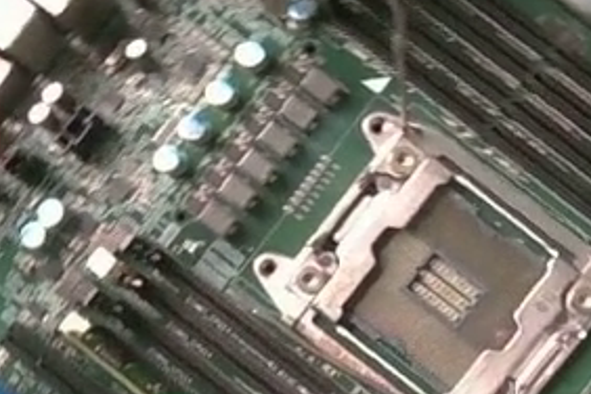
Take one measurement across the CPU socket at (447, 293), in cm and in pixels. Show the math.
True span ≈ 8.5 cm
Opposite edges: (333, 207), (554, 374)
Apparent span = √((554 - 333)² + (374 - 207)²) = 277 px
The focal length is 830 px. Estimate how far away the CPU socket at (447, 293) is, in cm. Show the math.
Distance from the camera = focal length · true span / apparent span = 830 · 8.5 / 277 = 25.5 cm
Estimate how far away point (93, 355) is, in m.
0.269
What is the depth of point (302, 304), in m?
0.263
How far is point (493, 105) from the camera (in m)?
0.258
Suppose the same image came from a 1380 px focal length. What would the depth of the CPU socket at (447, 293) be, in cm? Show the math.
Distance from the camera = focal length · true span / apparent span = 1380 · 8.5 / 277 = 42.3 cm
